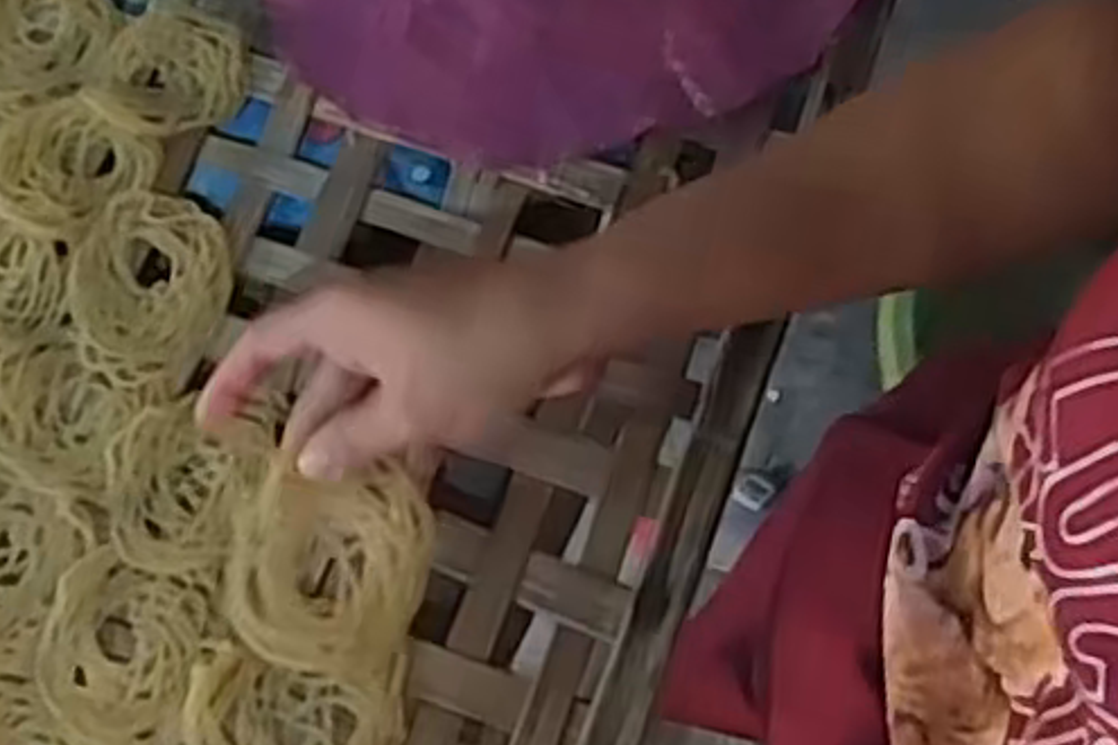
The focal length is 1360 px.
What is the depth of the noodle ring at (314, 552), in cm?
49.9
